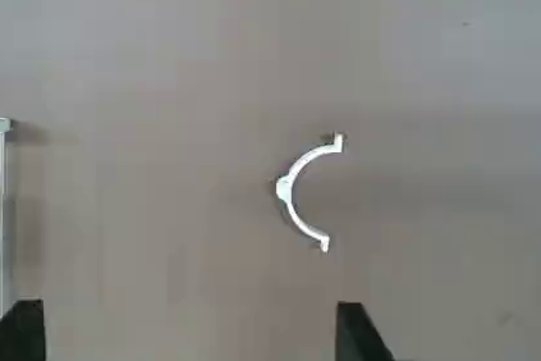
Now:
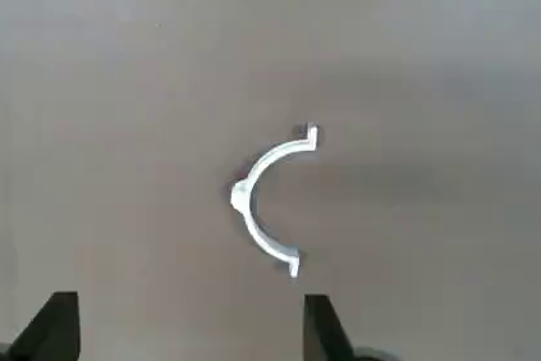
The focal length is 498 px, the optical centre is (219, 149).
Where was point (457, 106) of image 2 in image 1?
[446, 119]
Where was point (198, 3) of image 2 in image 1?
[253, 43]
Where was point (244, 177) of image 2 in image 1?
[286, 173]
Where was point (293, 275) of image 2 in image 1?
[324, 251]
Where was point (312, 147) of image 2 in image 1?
[339, 150]
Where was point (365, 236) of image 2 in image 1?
[379, 219]
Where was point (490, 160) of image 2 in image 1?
[474, 160]
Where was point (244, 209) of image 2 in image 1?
[287, 198]
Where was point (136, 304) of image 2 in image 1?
[200, 274]
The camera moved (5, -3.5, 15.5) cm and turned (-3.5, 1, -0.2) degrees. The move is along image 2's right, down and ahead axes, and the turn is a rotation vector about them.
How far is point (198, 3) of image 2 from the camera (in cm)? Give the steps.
Same point in image 1: (253, 43)
Lens distortion: small
With the camera's turn undone = (253, 43) rotated by (3.5, -1, 0.2) degrees = (245, 11)
Disparity in x = 245 − 198 = 47 px
Pixels from centre = 245 − 219 = 26 px
Depth = (focal length × move right − pixels from centre × move ahead) ÷ disparity = (498 × 5 − 26 × 15.5) ÷ 47 = (2490 − 403) ÷ 47 = 2087 ÷ 47 = 44.4 cm
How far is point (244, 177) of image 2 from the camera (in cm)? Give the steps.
Same point in image 1: (286, 173)
Lens distortion: small
With the camera's turn undone = (286, 173) rotated by (3.5, -1, 0.2) degrees = (277, 143)
Disparity in y = 143 − 177 = -34 px
Pixels from centre = 143 − 149 = -6 px
Depth = (focal length × move down − pixels from centre × move ahead) ÷ disparity = (498 × (-3.5) − (-6) × 15.5) ÷ (-34) = (-1743 − (-93)) ÷ (-34) = -1650 ÷ (-34) = 48.5 cm
